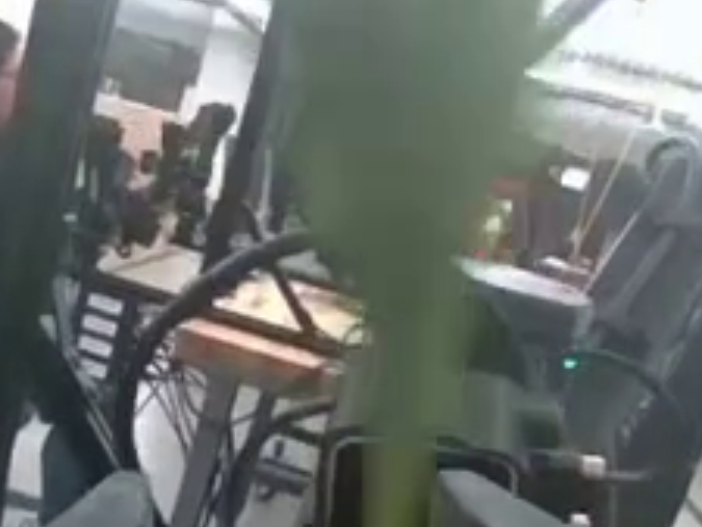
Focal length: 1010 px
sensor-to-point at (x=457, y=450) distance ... 24.2 cm
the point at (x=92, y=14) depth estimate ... 52.2 cm
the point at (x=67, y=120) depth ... 52.6 cm
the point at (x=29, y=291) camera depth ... 53.3 cm
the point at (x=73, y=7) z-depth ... 52.1 cm
